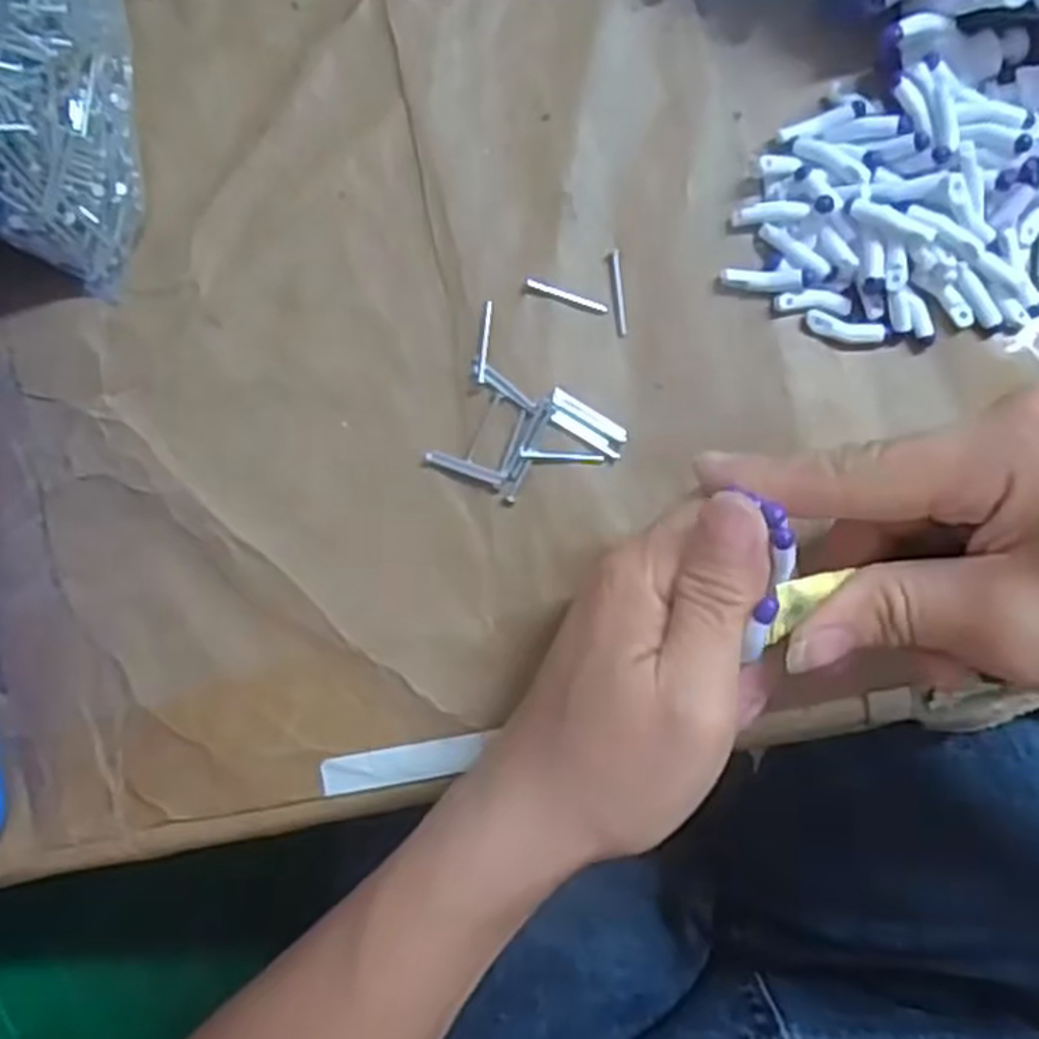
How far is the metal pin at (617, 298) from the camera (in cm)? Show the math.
Edges: (612, 249), (622, 338)
Actual size: about 2.7 cm
Size in pixels = sqrt((622 - 612)^2 + (338 - 249)^2) = 90 px
Focal length: about 980 px
Depth = focal length * actual size / size in pixels = 980 * 2.7 / 90 = 29.4 cm
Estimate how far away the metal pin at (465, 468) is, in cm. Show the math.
Edges: (424, 454), (504, 482)
Actual size: about 2.6 cm
Size in pixels = sqrt((504 - 424)^2 + (482 - 454)^2) = 85 px
Depth = focal length * actual size / size in pixels = 980 * 2.6 / 85 = 30.0 cm
